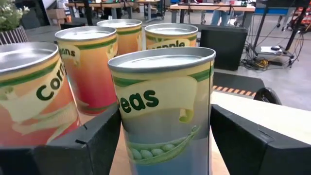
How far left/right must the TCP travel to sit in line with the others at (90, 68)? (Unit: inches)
3.3 in to the left.
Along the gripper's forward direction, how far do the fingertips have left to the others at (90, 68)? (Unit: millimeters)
Roughly 82 mm ahead of the tips.
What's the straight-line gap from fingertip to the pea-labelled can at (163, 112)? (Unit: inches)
1.0 in away.
